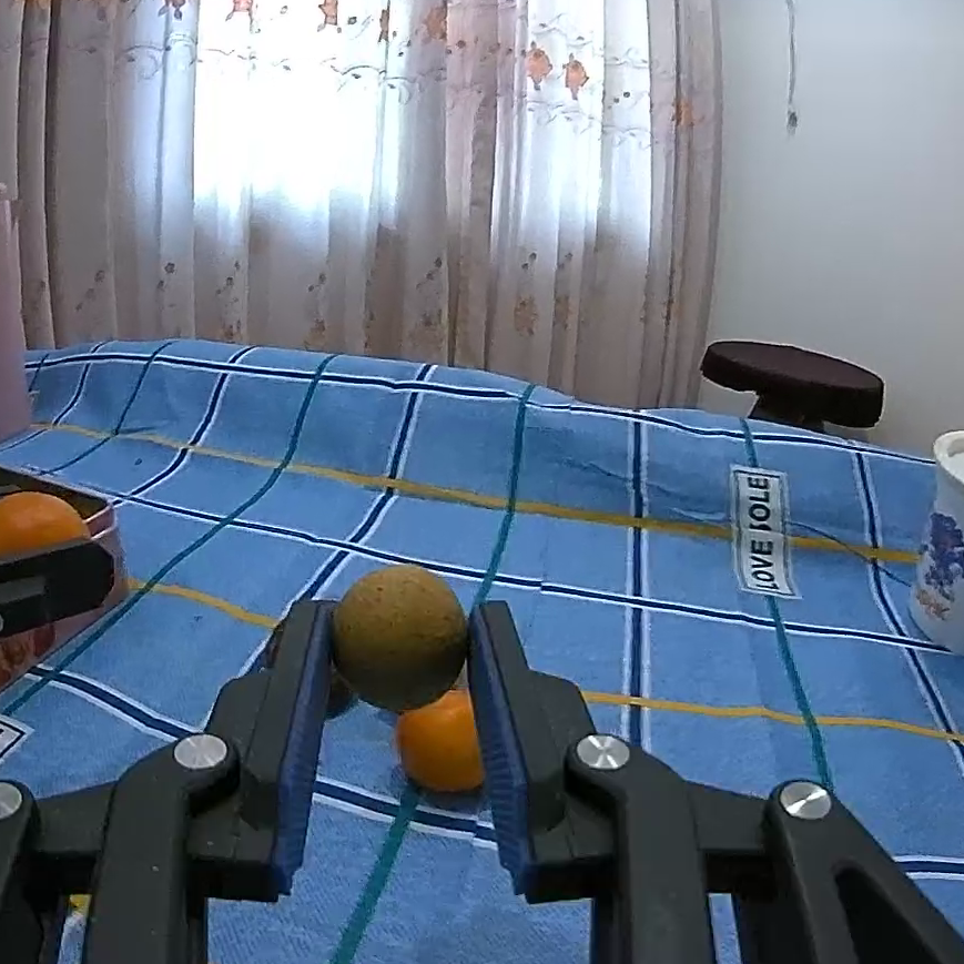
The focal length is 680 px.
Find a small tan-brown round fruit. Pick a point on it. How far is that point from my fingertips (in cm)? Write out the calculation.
Where the fingertips would meet: at (398, 633), depth ≈ 12.9 cm
Small tan-brown round fruit: at (399, 620), depth ≈ 11.3 cm
Forward = object depth - fingertip depth = 11.3 - 12.9 = -1.6 cm
Right of the fingertips ≈ 0.0 cm
Down from the fingertips ≈ -0.7 cm
Straight-line distance = √(forward² + right² + down²) = √((-1.6)² + 0.0² + (-0.7)²) = 1.7 cm
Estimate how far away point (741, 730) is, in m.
0.222
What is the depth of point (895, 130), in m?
1.669
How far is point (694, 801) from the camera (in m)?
0.069
